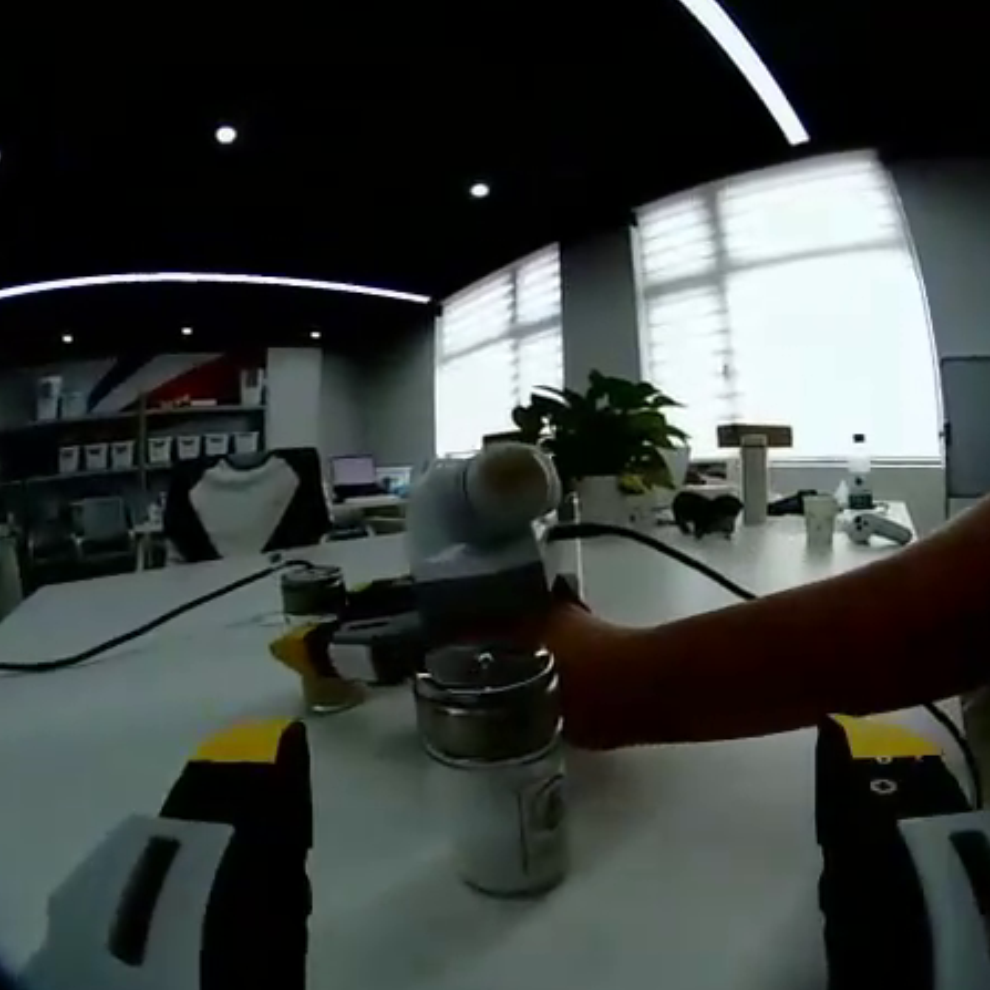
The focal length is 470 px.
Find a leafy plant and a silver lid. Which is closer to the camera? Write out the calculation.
Leafy plant: at (607, 430), depth: about 98.8 cm
Silver lid: at (490, 703), depth: about 11.5 cm
Comparison: 11.5 < 98.8
Closer to the camera: silver lid
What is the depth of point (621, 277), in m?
2.731
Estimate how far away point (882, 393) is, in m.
1.813
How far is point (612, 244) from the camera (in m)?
2.739
